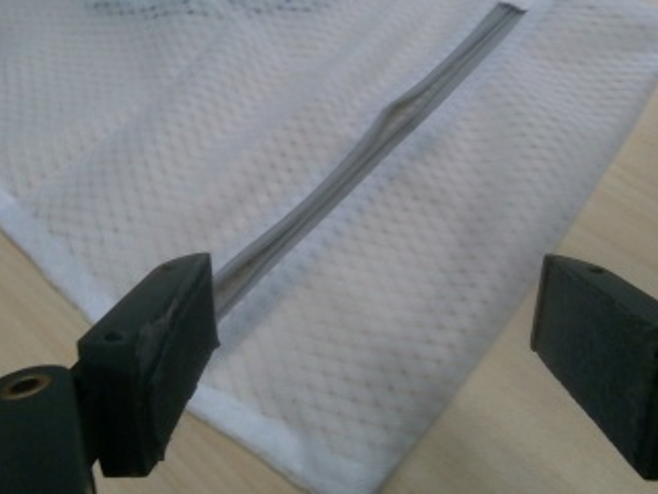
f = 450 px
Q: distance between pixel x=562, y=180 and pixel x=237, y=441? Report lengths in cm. Roughly 16.0cm
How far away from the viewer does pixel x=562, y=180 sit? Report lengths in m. Roughly 0.183m
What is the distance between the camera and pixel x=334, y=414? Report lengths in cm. Roughly 14.4cm
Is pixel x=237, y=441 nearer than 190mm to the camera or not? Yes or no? Yes
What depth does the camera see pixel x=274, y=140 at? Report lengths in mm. Roughly 201mm
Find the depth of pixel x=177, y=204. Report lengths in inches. Roughly 7.4in
